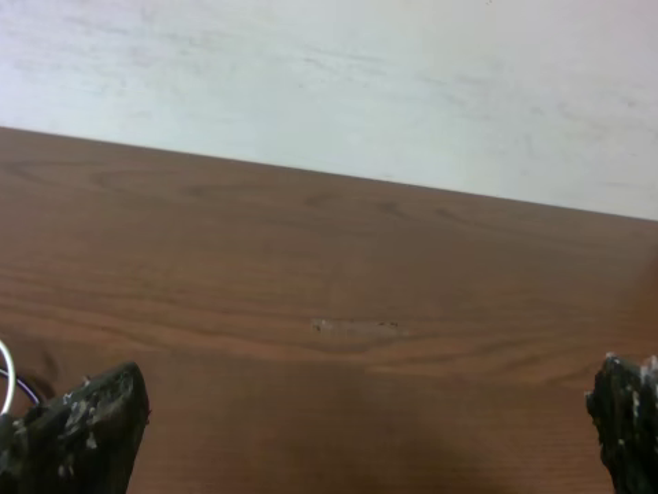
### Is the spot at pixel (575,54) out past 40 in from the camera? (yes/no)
no

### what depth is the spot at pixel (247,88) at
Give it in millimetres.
553 mm

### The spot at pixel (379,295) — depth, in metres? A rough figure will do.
0.40 m

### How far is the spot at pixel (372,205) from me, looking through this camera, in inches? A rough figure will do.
21 in

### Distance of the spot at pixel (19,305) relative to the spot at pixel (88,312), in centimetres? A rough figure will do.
5 cm

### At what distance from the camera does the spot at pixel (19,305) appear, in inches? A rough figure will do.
13 in

